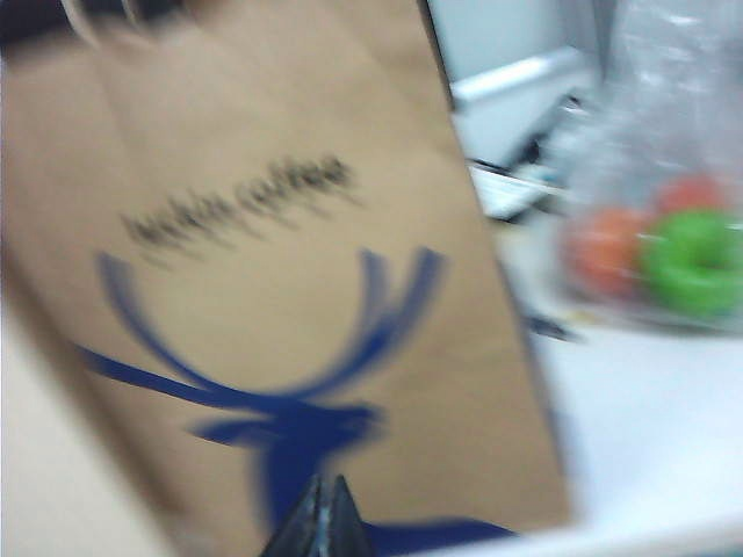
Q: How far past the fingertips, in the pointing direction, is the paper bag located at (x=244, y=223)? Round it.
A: 0.14m
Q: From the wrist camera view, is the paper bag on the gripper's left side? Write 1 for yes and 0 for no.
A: 1
